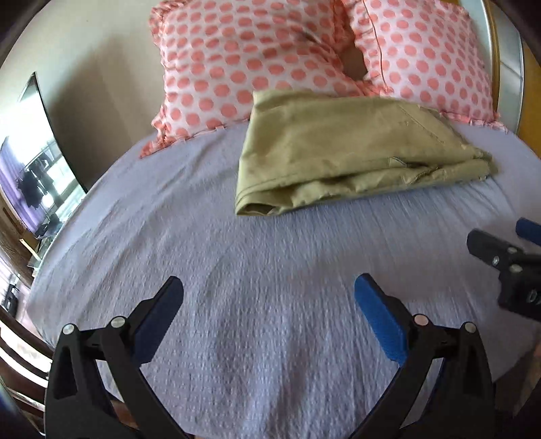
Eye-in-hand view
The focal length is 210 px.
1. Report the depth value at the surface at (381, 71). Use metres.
about 0.319 metres
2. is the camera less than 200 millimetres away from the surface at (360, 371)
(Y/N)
Y
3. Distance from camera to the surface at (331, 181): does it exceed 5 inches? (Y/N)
Y
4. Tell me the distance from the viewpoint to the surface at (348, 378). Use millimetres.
about 77 millimetres
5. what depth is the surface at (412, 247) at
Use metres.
about 0.122 metres
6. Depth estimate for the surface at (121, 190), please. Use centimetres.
about 27.8 centimetres
